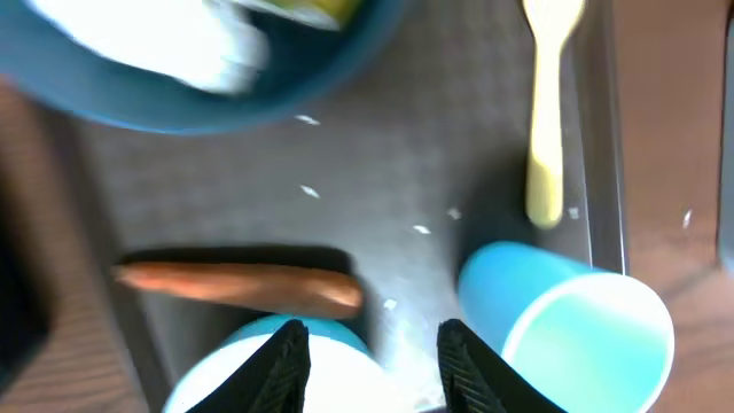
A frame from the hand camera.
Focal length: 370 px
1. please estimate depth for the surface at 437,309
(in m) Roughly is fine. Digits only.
0.23
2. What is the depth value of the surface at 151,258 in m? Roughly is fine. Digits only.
0.21
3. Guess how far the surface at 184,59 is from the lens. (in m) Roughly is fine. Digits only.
0.17
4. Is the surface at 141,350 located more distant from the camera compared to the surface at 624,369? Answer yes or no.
yes
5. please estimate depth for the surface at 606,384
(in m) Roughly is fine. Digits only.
0.17
